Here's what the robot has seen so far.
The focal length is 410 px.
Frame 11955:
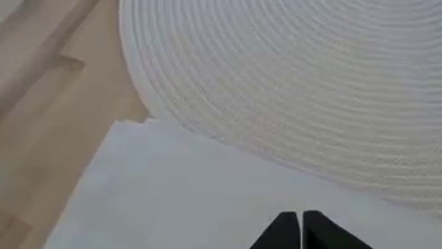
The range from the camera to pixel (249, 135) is 22.5 cm.
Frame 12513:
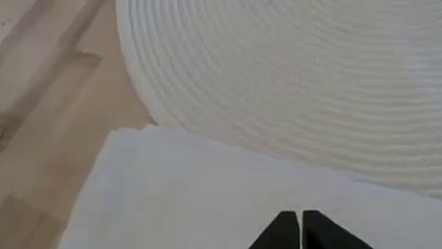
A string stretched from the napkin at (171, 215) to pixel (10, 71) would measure 17.0 cm.
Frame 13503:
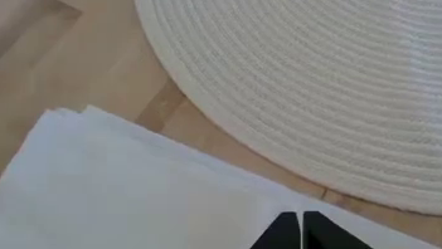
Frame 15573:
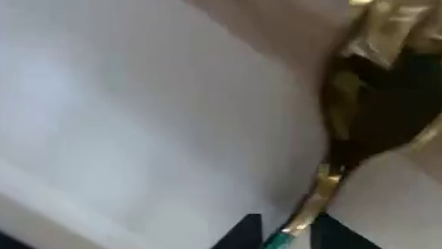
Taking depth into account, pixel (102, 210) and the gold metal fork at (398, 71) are 9.4 cm apart.
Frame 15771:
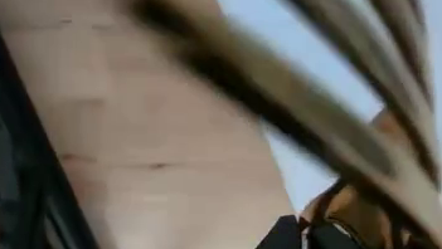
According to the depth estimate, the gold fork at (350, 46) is 19.6 cm from the camera.
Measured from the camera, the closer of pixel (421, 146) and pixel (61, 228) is pixel (421, 146).
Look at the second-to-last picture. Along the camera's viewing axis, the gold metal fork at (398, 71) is 6.7 cm out.
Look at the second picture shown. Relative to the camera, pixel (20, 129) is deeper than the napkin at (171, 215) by 6.0 cm.
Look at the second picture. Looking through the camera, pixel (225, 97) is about 23.5 cm away.
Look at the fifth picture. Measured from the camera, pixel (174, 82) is 24.8 cm away.
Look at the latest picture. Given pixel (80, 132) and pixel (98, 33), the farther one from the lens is pixel (80, 132).
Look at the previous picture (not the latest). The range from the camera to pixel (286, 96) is 7.9 cm.
